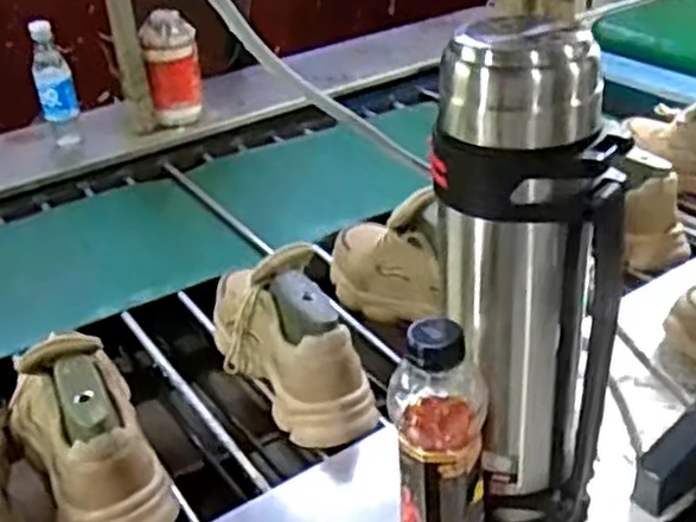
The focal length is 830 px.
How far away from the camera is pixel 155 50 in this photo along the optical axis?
141.5 centimetres

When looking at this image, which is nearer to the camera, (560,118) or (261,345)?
(560,118)

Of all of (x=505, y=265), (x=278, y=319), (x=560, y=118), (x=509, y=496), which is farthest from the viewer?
(x=278, y=319)

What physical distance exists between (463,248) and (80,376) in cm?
37.6

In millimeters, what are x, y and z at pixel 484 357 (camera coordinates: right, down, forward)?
(101, 72, 617)

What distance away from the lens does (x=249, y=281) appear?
0.868 meters

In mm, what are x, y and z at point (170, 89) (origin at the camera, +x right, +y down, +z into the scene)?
(-306, -295, 1439)

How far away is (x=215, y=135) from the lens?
1483 millimetres

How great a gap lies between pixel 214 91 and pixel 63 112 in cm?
25.7

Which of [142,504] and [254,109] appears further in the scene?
[254,109]

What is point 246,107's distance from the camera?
1506 millimetres

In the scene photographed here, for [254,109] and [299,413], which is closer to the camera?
[299,413]

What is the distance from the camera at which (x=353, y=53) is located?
1.618m

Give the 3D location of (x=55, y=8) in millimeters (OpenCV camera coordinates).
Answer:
(-896, -771, 2567)

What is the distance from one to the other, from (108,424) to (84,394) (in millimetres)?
34

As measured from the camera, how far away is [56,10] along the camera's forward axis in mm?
2571

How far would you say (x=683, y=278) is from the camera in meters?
0.978

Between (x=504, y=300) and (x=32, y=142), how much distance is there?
1044 millimetres

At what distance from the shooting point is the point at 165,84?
1.432 meters

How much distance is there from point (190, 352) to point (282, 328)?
2.142ft

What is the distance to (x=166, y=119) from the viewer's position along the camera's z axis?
1.447 m

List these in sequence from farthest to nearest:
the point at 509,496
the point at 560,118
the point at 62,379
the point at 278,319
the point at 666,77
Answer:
the point at 666,77
the point at 278,319
the point at 62,379
the point at 509,496
the point at 560,118

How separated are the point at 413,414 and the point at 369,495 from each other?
0.743 feet
